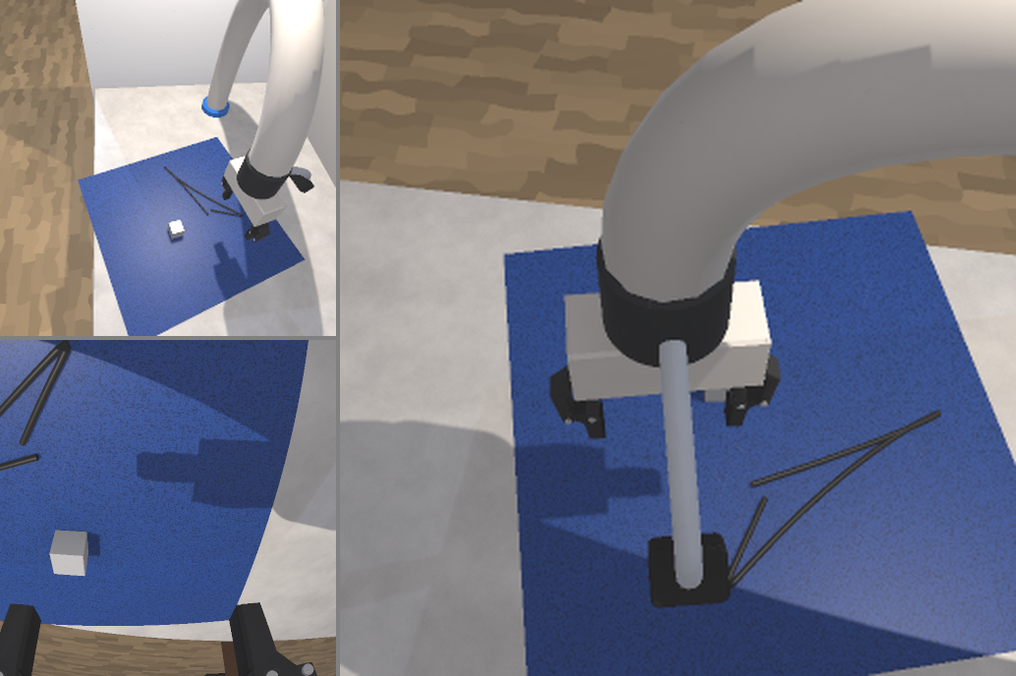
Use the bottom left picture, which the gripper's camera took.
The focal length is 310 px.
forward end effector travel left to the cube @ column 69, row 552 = 10.2 cm
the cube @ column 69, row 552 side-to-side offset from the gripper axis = Left: 5.3 cm
